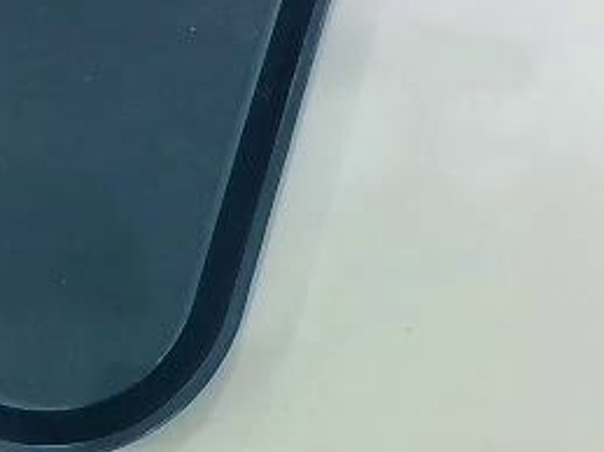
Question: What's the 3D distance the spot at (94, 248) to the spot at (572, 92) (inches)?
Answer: 7.4 in

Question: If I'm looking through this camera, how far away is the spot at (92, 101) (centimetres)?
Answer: 26.2 cm

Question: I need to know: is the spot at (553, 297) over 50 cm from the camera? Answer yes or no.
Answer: no

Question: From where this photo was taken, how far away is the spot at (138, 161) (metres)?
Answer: 0.262 m

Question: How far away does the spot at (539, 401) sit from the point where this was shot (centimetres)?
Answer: 29.1 cm

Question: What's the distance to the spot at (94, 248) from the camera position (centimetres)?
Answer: 25.4 cm

